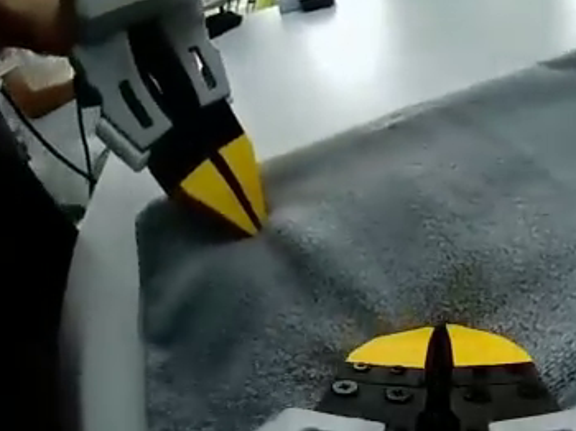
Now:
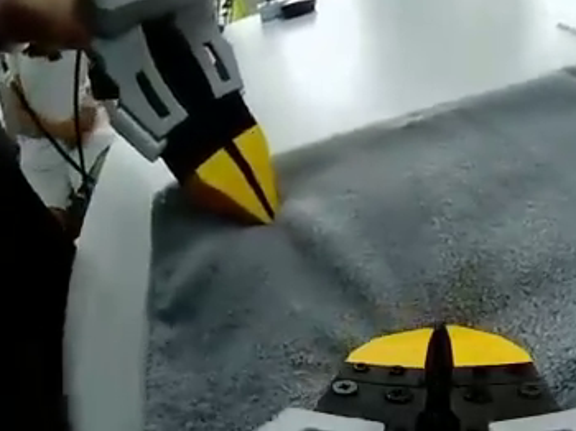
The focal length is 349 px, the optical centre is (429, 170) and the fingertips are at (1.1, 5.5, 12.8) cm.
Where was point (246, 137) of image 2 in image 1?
[232, 147]
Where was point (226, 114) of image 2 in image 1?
[212, 123]
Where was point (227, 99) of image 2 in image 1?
[214, 107]
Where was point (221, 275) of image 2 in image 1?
[213, 290]
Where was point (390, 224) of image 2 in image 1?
[382, 228]
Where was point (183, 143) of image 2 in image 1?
[167, 155]
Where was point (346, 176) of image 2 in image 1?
[334, 181]
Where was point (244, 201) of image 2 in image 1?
[230, 213]
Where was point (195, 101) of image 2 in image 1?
[179, 110]
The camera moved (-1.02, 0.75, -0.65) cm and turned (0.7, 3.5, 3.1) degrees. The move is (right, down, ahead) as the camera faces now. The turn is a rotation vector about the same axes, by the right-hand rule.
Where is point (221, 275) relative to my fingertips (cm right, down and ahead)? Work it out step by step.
Same point in image 1: (213, 290)
Lens distortion: too large to triangulate
Depth ≈ 13.7 cm
Right of the camera ≈ -9.8 cm
Down from the camera ≈ 4.9 cm
Offset = (right, down, depth) - fingertips = (-9.8, 4.9, 13.7) - (1.1, 5.5, 12.8) = (-10.9, -0.6, 0.9) cm
Would closing now pinch that exact spot? no
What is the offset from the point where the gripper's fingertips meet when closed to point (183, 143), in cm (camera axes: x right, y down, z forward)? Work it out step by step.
Same point in image 1: (167, 155)
Lens distortion: too large to triangulate
Depth ≈ 13.7 cm
Right of the camera ≈ -11.8 cm
Down from the camera ≈ -1.3 cm
Offset = (right, down, depth) - fingertips = (-11.8, -1.3, 13.7) - (1.1, 5.5, 12.8) = (-12.9, -6.8, 0.9) cm
Would closing now pinch that exact spot? no
